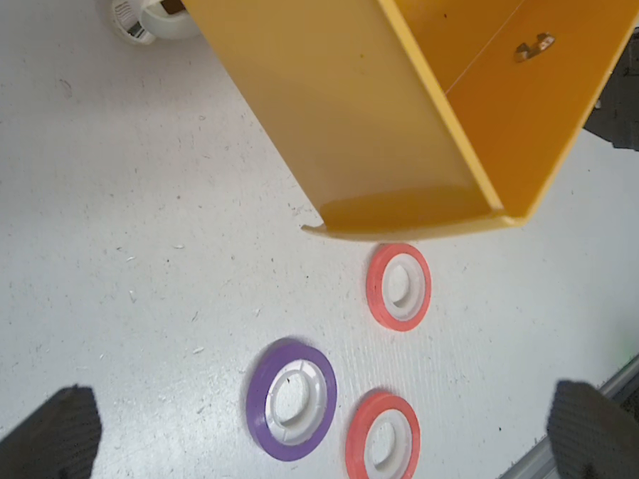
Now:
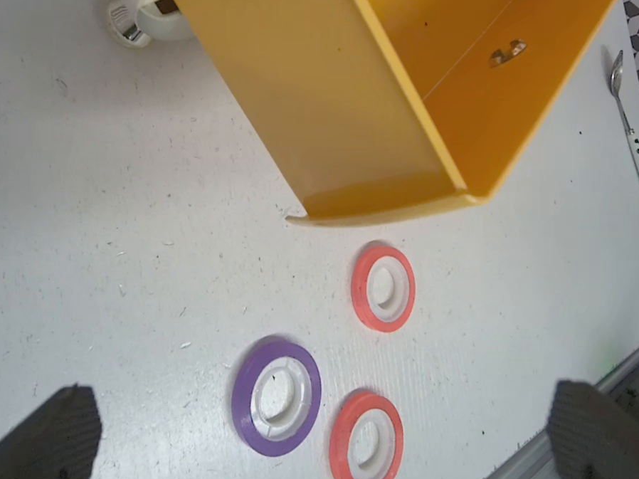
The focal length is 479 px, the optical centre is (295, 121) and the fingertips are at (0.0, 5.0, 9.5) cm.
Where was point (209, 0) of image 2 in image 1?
out of view
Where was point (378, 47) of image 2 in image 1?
[404, 50]
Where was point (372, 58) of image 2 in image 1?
[398, 62]
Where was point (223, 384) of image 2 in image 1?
[237, 388]
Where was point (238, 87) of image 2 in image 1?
[249, 90]
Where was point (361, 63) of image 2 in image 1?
[387, 73]
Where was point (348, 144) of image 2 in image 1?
[371, 157]
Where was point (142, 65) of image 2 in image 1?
[148, 64]
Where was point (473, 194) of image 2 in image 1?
[510, 215]
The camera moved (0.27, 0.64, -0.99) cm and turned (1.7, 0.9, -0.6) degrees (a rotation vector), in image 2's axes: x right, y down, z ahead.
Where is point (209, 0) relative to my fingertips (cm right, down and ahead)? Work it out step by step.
Same point in image 1: out of view, so can't triangulate
Depth by eye ≈ 14.1 cm
Right of the camera ≈ -2.5 cm
Down from the camera ≈ -3.4 cm
From the fingertips = (right, down, depth) - fingertips = (-2.5, -3.4, 14.1) - (0.0, 5.0, 9.5) = (-2.5, -8.4, 4.6) cm
Between the fingers? no
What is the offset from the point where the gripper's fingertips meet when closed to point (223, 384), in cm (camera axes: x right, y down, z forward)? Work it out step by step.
Same point in image 1: (237, 388)
Lens distortion: small
With the camera's turn undone = (237, 388) rotated by (-1.7, -0.9, 0.6) degrees = (225, 407)
Disparity in y = 407 - 384 = 23 px
Pixels from centre = 407 - 121 = 286 px
Depth = (focal length * move down - pixels from centre * move ahead) / disparity = (479 * 0.64 - 286 * (-0.99)) / 23 = (306.56 - (-283.14)) / 23 = 589.7 / 23 = 25.6 cm
Right of the camera ≈ -3.9 cm
Down from the camera ≈ 13.1 cm
From the fingertips = (right, down, depth) - fingertips = (-3.9, 13.1, 25.6) - (0.0, 5.0, 9.5) = (-3.9, 8.1, 16.1) cm
Between the fingers? no
